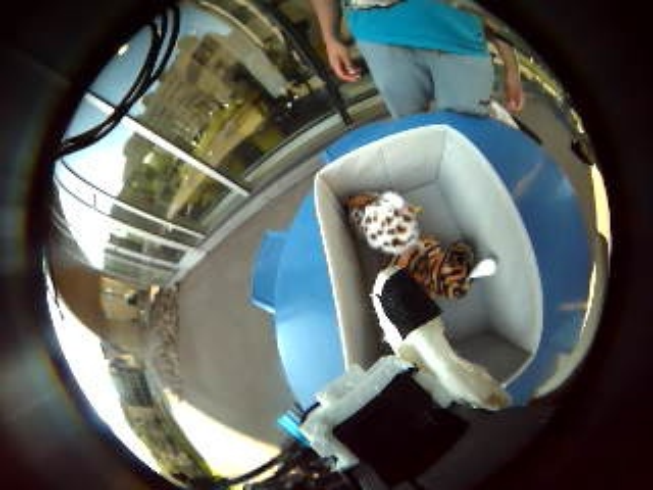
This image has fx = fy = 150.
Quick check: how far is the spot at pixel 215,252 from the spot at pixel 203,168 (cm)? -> approximately 138.8 cm
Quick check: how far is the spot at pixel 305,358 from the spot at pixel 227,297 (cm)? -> approximately 182.6 cm
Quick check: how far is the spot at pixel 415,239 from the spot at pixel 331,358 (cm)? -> approximately 29.5 cm
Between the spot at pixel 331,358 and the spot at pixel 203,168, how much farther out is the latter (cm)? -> approximately 86.0 cm
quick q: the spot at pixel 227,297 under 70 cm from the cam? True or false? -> false
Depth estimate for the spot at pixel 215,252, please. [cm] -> approximately 209.2 cm
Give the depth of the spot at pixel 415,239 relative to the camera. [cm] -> approximately 19.4 cm
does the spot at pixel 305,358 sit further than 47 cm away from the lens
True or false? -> false
